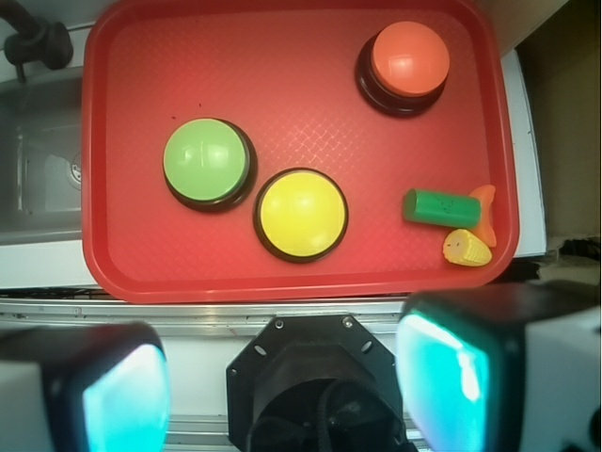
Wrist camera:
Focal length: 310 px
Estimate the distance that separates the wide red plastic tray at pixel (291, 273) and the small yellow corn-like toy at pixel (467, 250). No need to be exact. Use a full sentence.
Measured in 3D, the distance from the wide red plastic tray at pixel (291, 273) to the small yellow corn-like toy at pixel (467, 250) is 16 cm.
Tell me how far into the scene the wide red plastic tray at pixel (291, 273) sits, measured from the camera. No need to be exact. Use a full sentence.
The range from the camera to the wide red plastic tray at pixel (291, 273) is 29 cm.
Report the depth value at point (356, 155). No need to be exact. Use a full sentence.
The estimated depth of point (356, 155) from the camera is 30 cm.
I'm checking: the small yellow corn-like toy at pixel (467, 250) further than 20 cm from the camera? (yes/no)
yes
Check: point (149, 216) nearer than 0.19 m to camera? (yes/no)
no
